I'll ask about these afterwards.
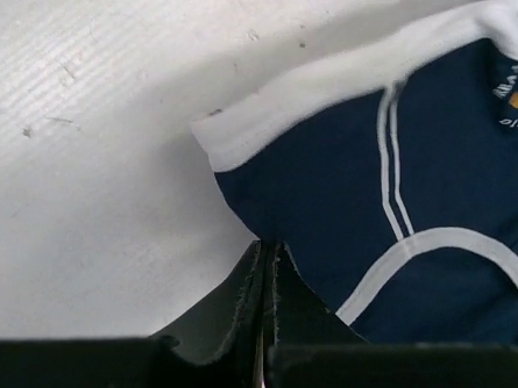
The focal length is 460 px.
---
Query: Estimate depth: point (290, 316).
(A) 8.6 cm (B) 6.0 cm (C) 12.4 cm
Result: A
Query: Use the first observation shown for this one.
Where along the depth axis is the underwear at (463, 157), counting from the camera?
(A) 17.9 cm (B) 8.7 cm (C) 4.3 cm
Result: A
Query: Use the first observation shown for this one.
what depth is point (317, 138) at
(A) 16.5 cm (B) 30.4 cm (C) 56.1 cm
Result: A
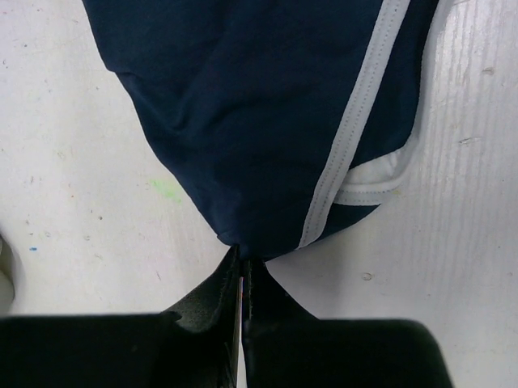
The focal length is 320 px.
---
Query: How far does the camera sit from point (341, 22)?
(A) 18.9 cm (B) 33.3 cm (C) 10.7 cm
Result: C
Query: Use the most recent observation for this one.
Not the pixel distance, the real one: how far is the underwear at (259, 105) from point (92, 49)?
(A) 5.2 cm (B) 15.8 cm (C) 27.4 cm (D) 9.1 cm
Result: D
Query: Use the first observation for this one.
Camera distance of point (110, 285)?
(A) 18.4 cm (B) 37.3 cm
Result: A
